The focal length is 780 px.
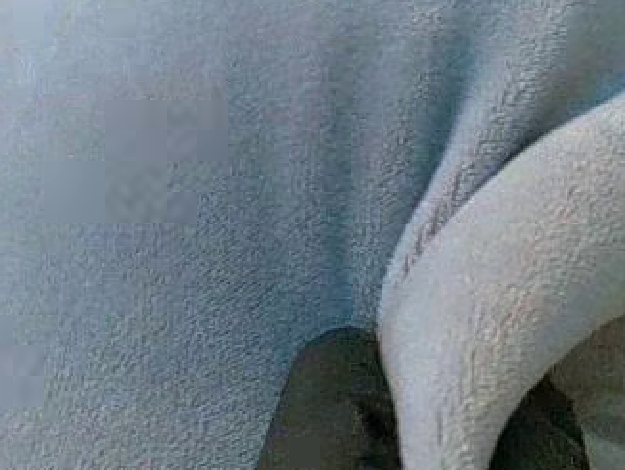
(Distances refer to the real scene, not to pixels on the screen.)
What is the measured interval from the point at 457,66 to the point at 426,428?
0.146 feet

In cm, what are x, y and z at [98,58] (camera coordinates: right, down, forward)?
(-2.8, -2.3, 10.6)

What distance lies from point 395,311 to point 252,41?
0.041m

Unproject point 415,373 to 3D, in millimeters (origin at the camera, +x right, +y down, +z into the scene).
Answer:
(9, 12, 66)

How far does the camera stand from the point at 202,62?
0.327ft

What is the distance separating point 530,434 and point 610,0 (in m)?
0.051

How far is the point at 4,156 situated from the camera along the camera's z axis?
110 mm

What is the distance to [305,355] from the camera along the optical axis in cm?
8.1

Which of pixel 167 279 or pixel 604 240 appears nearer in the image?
pixel 604 240

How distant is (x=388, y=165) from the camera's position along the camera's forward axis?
9.1 cm

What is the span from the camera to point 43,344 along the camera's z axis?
98 mm

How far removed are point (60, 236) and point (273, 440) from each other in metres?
0.047

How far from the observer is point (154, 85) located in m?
0.102

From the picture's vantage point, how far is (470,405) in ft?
0.204

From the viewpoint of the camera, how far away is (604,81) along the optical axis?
0.085 meters

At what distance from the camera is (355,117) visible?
0.304 ft

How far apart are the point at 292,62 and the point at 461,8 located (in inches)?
0.82

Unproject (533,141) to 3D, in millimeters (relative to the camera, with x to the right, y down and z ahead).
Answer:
(24, -10, 84)

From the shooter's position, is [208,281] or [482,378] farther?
[208,281]
